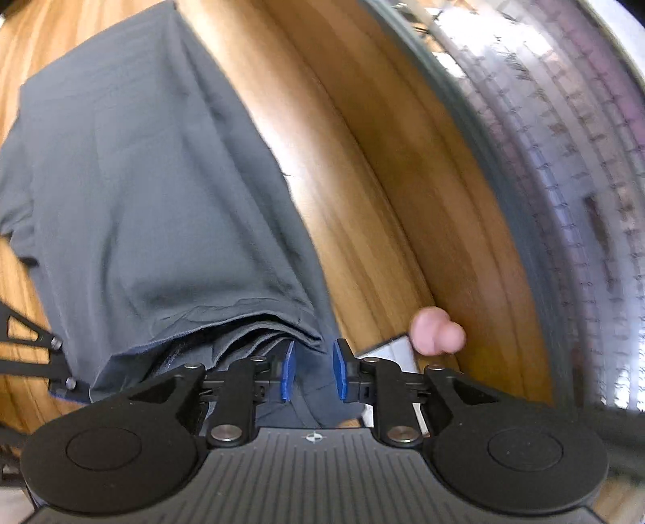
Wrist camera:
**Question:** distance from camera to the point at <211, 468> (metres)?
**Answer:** 0.043 m

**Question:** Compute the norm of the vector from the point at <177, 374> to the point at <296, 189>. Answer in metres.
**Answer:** 0.228 m

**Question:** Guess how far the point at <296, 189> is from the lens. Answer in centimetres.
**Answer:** 27.5 cm

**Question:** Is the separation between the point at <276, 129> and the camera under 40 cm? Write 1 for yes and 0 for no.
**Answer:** 1

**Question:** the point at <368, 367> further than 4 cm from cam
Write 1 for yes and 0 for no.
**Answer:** 1

